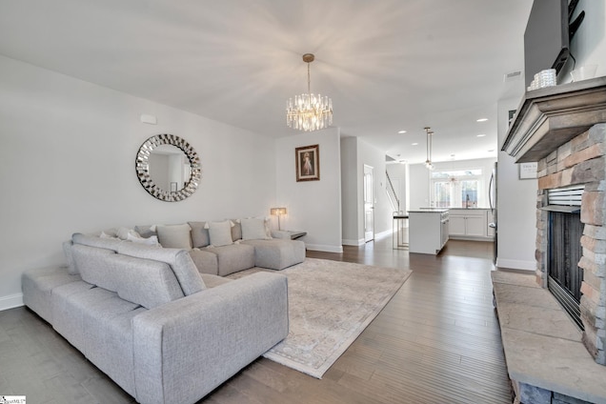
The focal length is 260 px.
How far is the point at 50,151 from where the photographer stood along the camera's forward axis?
3.22 meters

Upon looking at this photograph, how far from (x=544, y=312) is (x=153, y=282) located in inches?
108

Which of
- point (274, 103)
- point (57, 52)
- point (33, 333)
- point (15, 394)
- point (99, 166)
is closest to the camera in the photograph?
point (15, 394)

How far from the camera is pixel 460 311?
109 inches

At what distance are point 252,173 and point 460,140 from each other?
586 cm

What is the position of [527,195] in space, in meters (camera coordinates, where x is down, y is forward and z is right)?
(-0.10, 4.26, 3.67)

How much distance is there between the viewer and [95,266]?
7.18ft

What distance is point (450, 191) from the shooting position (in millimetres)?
11500

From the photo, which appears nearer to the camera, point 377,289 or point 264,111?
point 377,289

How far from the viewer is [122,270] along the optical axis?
1878 millimetres

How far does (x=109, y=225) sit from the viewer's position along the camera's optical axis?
3.69 meters

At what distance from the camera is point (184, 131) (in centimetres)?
468

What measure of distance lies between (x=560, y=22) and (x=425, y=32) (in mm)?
1141

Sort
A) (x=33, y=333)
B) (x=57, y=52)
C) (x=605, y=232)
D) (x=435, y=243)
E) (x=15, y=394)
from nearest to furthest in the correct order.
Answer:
(x=605, y=232)
(x=15, y=394)
(x=33, y=333)
(x=57, y=52)
(x=435, y=243)

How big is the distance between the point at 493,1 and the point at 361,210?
16.8ft

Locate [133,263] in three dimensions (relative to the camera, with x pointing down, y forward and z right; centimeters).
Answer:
(42, 180, -117)

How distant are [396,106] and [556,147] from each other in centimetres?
292

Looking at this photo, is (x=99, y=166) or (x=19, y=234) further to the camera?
(x=99, y=166)

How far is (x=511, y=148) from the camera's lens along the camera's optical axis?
242 cm

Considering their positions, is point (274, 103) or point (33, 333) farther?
point (274, 103)

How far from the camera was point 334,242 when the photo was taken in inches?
238

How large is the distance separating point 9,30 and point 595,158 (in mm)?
4687

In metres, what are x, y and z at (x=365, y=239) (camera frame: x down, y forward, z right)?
(1.03, 7.17, 1.71)
